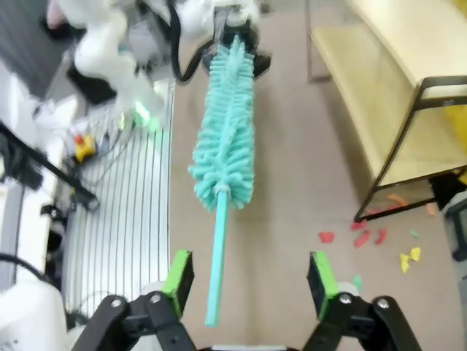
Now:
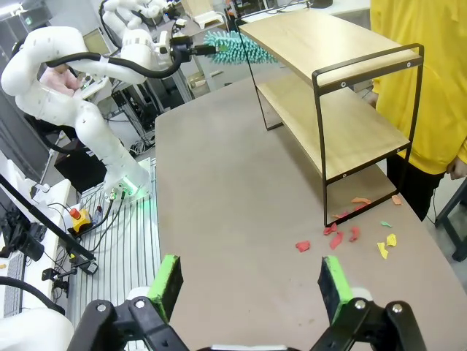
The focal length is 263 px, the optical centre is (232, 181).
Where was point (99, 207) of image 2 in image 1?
[106, 135]
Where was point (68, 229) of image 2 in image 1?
[70, 158]
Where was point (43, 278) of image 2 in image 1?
[41, 213]
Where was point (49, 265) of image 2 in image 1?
[48, 201]
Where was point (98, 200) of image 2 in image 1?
[106, 126]
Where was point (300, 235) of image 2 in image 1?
[325, 222]
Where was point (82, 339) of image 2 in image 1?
on the gripper
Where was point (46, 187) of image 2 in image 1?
[51, 107]
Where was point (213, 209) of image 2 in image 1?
hidden
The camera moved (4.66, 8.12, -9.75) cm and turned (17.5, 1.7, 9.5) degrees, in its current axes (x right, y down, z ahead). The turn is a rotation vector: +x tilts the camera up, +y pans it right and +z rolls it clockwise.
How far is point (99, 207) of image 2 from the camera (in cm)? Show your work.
Match in image 1: (106, 135)
Lens distortion: too large to triangulate
Depth ≈ 104.6 cm
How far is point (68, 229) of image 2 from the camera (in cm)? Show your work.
Match in image 1: (70, 158)
Lens distortion: too large to triangulate
Depth ≈ 98.1 cm
